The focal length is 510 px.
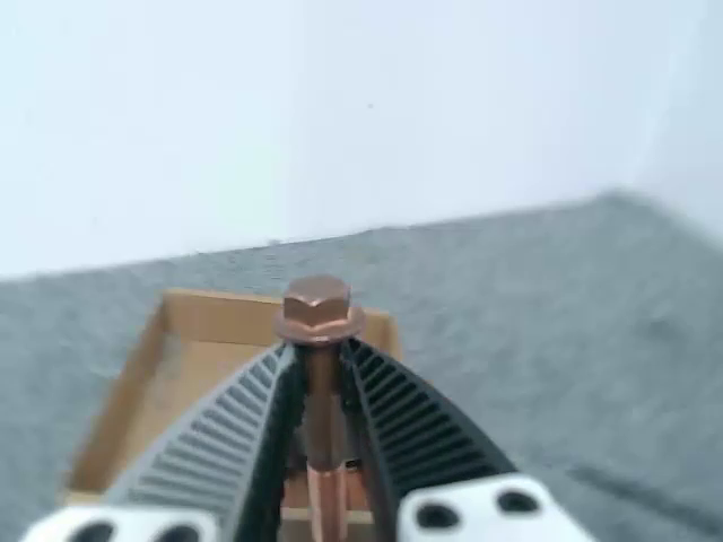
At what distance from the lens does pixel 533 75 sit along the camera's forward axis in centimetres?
52.5

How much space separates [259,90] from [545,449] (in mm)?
332

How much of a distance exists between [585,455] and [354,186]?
30.7cm

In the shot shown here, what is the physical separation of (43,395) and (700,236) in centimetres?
63.3

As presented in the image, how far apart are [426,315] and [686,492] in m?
0.203

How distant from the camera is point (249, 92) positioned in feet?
1.320

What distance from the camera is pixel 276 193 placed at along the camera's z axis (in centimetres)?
46.6

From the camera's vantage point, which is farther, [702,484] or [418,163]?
[418,163]

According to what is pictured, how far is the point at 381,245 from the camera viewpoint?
1.599 feet

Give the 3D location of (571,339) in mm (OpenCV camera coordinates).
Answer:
(169, 51, 409)

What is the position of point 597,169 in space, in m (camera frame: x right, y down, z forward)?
(0.303, -0.134, 0.654)

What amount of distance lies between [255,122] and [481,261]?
0.786ft

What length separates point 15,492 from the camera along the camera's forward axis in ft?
0.819

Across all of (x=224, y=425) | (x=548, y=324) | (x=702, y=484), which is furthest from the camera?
(x=548, y=324)

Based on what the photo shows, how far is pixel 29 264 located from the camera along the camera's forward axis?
399mm

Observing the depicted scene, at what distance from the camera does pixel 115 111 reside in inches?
14.47

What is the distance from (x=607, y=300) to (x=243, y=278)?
31.9 cm

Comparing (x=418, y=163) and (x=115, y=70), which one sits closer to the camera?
(x=115, y=70)

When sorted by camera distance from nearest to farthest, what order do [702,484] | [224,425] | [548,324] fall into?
[224,425] → [702,484] → [548,324]

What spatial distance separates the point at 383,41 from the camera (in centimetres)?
42.8

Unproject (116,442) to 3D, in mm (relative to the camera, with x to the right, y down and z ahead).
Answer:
(-130, 90, 275)

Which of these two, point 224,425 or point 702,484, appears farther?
point 702,484

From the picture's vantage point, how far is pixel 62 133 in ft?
1.182
